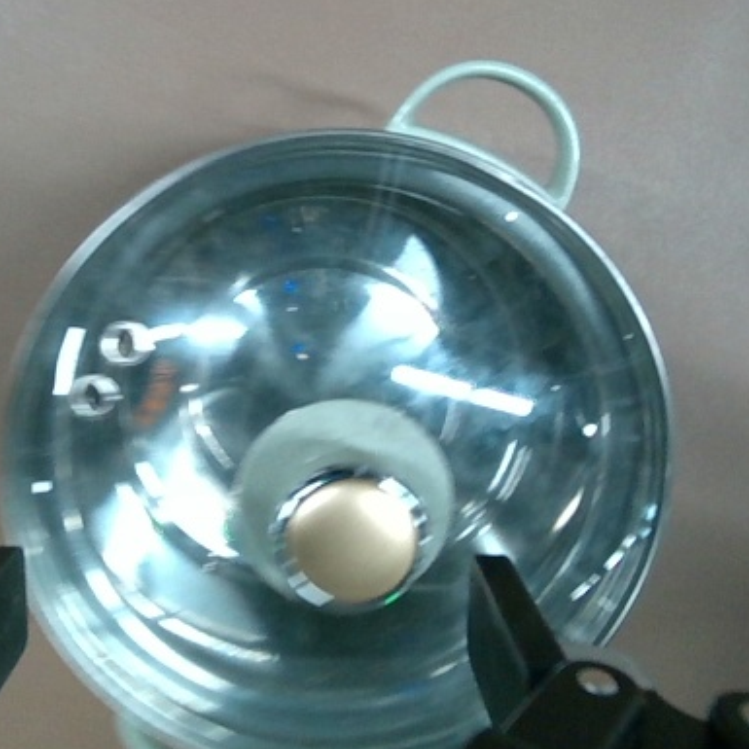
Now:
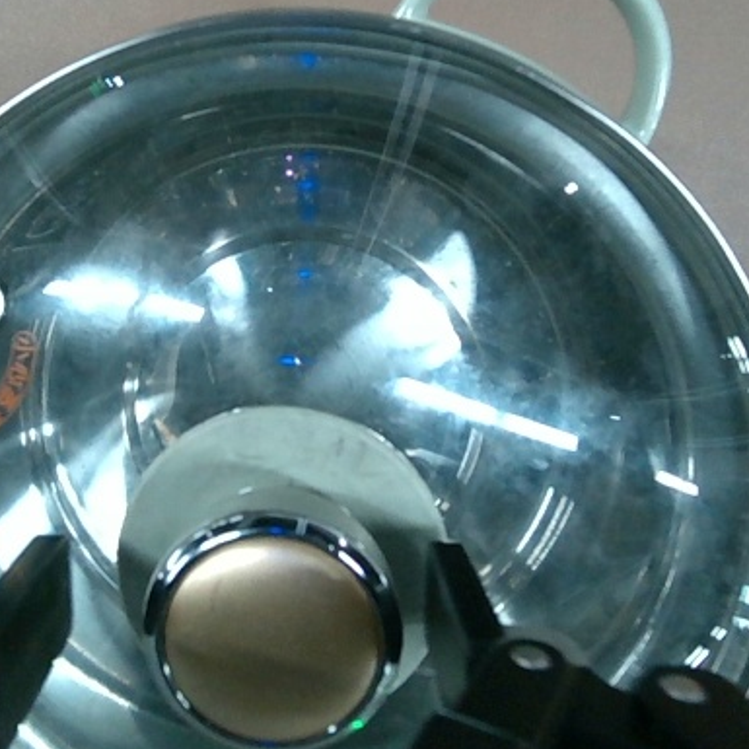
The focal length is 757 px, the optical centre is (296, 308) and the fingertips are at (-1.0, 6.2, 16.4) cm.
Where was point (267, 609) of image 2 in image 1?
[348, 526]
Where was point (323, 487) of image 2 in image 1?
[370, 449]
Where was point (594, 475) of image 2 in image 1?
[540, 431]
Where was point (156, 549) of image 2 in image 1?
[269, 497]
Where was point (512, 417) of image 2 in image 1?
[482, 393]
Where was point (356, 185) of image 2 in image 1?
[355, 224]
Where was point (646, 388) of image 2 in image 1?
[573, 369]
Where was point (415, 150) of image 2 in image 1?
[397, 201]
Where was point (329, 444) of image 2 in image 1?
[373, 421]
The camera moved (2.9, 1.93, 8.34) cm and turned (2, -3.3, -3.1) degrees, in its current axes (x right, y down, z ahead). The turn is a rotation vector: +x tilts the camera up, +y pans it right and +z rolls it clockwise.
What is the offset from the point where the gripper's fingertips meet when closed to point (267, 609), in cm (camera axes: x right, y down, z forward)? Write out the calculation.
Match in image 1: (348, 526)
Lens distortion: small
Without the rotation = (348, 526) rotated by (-2, 3.3, 3.1) degrees = (380, 560)
Disparity in x = 380 − 267 = 113 px
Pixels from centre = 380 − 296 = 84 px
Depth = (focal length × move right − pixels from centre × move ahead) / disparity = (757 × 2.9 − 84 × 8.34) / 113 = (2195.3 − 700.56) / 113 = 1494.74 / 113 = 13.2 cm
Right of the camera = (x − centre x) × depth / focal length = (267 − 296) × 13.2 / 757 = -0.5 cm
Down from the camera = (y − centre y) × depth / focal length = (609 − 308) × 13.2 / 757 = 5.2 cm
From the fingertips = (right, down, depth) − fingertips = (-0.5, 5.2, 13.2) − (-1.0, 6.2, 16.4) = (0.5, -1.0, -3.2) cm
Would closing now pinch that exact spot? maybe
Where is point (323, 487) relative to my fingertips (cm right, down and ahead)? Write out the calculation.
Match in image 1: (370, 449)
Lens distortion: small
Without the rotation = (370, 449) rotated by (-2, 3.3, 3.1) degrees = (406, 483)
Disparity in x = 406 − 323 = 83 px
Pixels from centre = 406 − 296 = 110 px
Depth = (focal length × move right − pixels from centre × move ahead) / disparity = (757 × 2.9 − 110 × 8.34) / 83 = (2195.3 − 917.4) / 83 = 1277.9 / 83 = 15.4 cm
Right of the camera = (x − centre x) × depth / focal length = (323 − 296) × 15.4 / 757 = 0.5 cm
Down from the camera = (y − centre y) × depth / focal length = (487 − 308) × 15.4 / 757 = 3.6 cm
From the fingertips = (right, down, depth) − fingertips = (0.5, 3.6, 15.4) − (-1.0, 6.2, 16.4) = (1.5, -2.6, -1.0) cm
Would closing now pinch that exact spot? no
